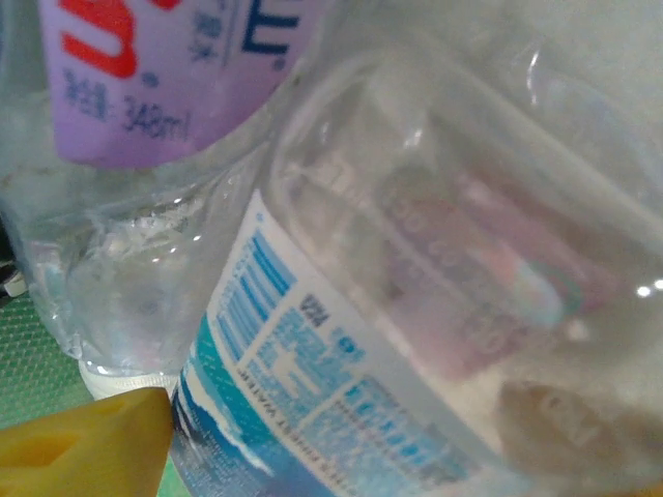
1. What distance is there between pixel <16, 411> and pixel <54, 448> (centimetres)? Answer in a sentence.
Taking depth into account, pixel <16, 411> and pixel <54, 448> are 12 cm apart.
2. i need the depth for pixel <110, 399>
Give it in centimetres. Answer in a sentence.
The scene depth at pixel <110, 399> is 8 cm.
3. Range to pixel <39, 429> (centimetres)? Answer in a sentence.
Pixel <39, 429> sits 7 cm from the camera.
